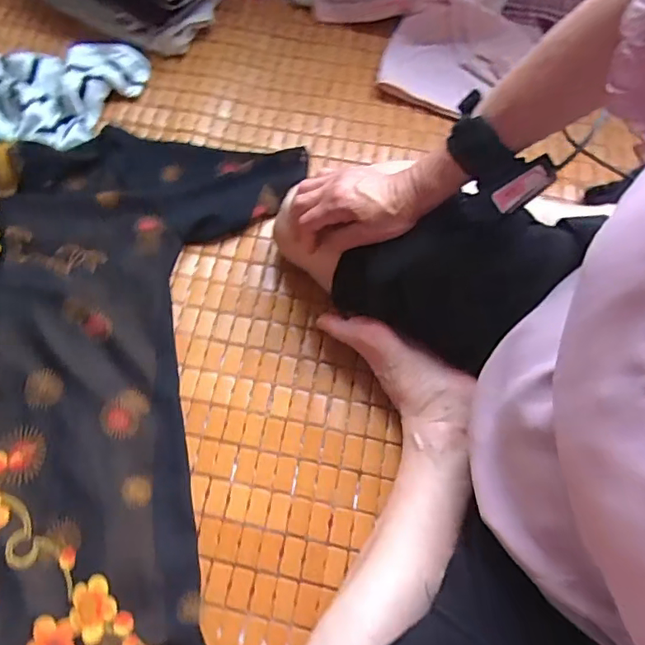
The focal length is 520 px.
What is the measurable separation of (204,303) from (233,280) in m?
0.044

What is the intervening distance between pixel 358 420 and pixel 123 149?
1.461 feet

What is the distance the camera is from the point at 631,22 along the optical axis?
33.5 cm

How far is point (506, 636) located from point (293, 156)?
21.43 inches

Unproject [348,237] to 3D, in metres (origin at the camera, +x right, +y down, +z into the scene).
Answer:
(0.020, -0.082, 0.491)

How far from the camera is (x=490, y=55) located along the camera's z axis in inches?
30.08

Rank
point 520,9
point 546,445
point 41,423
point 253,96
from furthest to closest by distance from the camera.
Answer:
point 520,9, point 253,96, point 41,423, point 546,445

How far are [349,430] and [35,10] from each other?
2.594 ft

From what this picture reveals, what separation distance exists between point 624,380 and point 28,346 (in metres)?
0.527

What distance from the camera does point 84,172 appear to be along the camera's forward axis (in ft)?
2.032

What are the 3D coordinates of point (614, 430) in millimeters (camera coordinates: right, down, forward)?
(132, 48, 257)

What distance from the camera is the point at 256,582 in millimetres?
479

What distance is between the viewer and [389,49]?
74.5 centimetres

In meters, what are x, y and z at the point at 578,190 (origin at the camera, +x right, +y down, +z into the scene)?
(0.322, -0.172, 0.695)

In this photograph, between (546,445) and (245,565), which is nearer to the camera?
(546,445)

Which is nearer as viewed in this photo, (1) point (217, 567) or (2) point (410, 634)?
(2) point (410, 634)

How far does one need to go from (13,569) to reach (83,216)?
37.7 centimetres

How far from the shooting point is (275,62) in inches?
29.53

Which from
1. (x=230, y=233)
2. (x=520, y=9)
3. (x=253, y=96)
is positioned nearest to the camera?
(x=230, y=233)

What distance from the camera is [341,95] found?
2.391 ft

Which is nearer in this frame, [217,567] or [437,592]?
[437,592]

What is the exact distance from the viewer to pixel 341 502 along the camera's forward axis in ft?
1.687

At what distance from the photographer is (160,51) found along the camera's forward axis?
0.726 m
